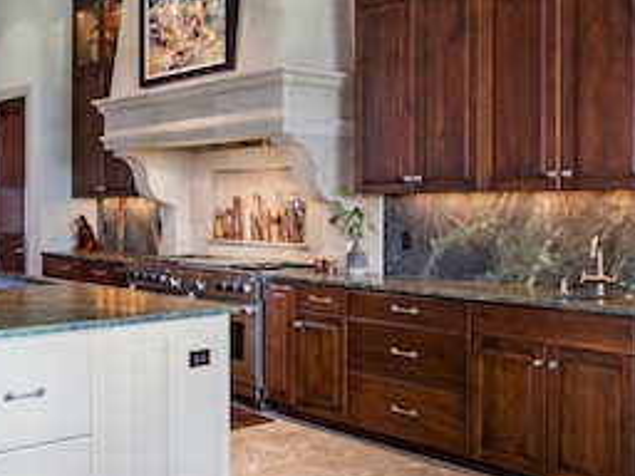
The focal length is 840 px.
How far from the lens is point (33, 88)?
22.7ft

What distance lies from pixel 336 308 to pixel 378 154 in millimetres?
892

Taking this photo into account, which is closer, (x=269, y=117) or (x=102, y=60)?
(x=269, y=117)

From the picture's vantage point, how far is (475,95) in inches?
171

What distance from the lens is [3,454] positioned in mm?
2622

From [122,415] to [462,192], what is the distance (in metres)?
2.27

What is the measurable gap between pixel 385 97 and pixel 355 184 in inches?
20.6

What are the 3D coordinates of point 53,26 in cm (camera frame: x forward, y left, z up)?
(696, 229, 184)

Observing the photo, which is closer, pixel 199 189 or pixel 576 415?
pixel 576 415

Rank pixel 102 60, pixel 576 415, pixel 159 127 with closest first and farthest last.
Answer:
pixel 576 415
pixel 159 127
pixel 102 60

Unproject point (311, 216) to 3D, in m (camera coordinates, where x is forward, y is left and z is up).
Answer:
(5.51, 0.06, 0.14)

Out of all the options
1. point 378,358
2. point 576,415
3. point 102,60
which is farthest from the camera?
point 102,60

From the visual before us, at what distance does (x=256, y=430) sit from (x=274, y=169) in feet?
6.30

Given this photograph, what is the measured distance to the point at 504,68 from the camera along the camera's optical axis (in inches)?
167

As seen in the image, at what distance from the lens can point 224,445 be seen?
11.0 ft

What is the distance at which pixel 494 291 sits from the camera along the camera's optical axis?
13.6ft

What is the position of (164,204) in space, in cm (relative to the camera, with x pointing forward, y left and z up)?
(645, 120, 26)

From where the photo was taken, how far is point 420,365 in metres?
4.24

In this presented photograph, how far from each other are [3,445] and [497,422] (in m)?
2.25

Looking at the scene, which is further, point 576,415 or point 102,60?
point 102,60

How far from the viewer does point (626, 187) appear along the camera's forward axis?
3852 millimetres

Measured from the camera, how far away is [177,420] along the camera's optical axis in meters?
3.18

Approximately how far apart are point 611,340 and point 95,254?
4.24 meters
